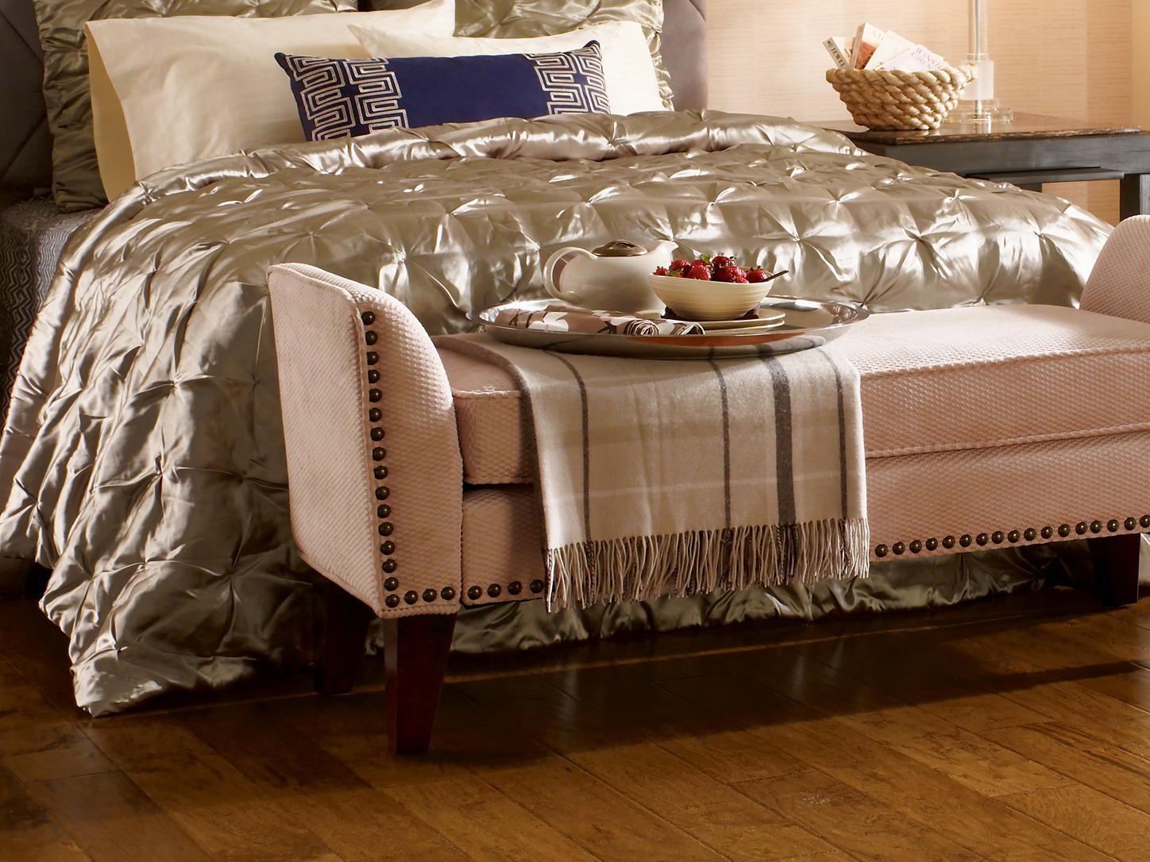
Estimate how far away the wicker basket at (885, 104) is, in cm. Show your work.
Endpoints: (823, 77), (963, 80)
True size ~ 28.3 cm
Size in the image = sqrt((963 - 823)**2 + (80 - 77)**2) = 140 px
Focal length ~ 2850 px
Distance from the camera = focal length * true size / size in the image = 2850 * 28.3 / 140 = 576.1 cm
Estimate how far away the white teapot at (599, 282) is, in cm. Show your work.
Endpoints: (550, 277), (653, 277)
True size ~ 14.1 cm
Size in the image = 653 - 550 = 103 px
Distance from the camera = focal length * true size / size in the image = 2850 * 14.1 / 103 = 390.1 cm
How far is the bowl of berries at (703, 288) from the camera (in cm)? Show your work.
Endpoints: (655, 292), (770, 282)
True size ~ 15.4 cm
Size in the image = sqrt((770 - 655)**2 + (292 - 282)**2) = 115 px
Distance from the camera = focal length * true size / size in the image = 2850 * 15.4 / 115 = 381.7 cm
